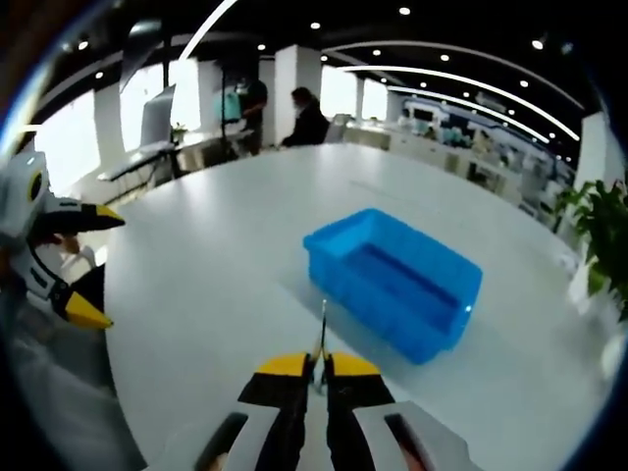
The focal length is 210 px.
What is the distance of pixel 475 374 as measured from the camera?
134 mm

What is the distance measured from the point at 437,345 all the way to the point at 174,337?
0.786 feet

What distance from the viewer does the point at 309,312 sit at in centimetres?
20.2

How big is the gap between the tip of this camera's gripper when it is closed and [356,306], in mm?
72

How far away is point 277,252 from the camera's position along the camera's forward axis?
27.4 cm

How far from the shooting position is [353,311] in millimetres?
196

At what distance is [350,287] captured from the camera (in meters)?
0.183

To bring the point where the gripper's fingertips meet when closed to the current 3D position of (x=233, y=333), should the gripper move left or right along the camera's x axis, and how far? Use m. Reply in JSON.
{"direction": "left", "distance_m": 0.084}

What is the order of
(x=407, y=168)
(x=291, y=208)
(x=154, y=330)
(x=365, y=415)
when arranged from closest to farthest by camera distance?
(x=365, y=415) < (x=154, y=330) < (x=291, y=208) < (x=407, y=168)

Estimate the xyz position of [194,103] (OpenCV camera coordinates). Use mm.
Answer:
(-2296, -2769, 2691)

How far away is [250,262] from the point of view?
257mm

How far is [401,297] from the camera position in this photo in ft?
0.706

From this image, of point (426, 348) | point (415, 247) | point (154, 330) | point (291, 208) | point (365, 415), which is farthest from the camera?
point (291, 208)

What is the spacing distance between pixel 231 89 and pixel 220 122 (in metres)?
0.310

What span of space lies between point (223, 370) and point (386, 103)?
6.861 metres

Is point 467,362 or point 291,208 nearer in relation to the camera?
point 467,362

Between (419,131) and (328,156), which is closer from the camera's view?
(328,156)

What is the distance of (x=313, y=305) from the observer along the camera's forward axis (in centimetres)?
20.9

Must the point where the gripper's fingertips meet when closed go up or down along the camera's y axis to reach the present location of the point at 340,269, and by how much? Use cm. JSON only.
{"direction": "up", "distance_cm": 4.5}

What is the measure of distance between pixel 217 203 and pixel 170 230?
0.118 m

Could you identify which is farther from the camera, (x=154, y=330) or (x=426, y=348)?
(x=154, y=330)

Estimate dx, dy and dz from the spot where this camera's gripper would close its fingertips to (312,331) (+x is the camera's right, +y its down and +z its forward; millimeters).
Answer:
(-8, 14, 60)

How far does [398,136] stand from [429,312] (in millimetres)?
2652

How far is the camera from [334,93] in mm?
3915

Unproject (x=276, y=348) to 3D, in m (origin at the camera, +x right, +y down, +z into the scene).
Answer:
(-0.036, 0.088, 0.168)

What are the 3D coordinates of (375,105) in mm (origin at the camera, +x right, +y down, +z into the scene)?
(1692, -4160, 4758)

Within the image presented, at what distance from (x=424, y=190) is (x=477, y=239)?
9.11 inches
